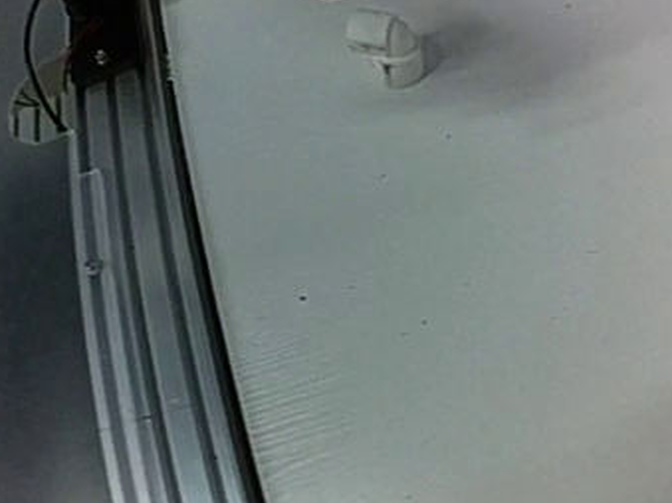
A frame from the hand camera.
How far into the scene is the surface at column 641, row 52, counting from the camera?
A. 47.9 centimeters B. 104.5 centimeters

A.

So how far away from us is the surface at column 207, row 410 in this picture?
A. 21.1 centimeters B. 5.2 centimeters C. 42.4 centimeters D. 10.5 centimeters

C.

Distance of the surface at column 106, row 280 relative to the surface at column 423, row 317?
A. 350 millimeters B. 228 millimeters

B.

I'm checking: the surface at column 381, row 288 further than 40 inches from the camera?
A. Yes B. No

B.

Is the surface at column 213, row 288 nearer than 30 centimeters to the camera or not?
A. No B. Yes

A.

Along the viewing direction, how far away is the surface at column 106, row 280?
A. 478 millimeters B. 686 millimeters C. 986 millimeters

A.

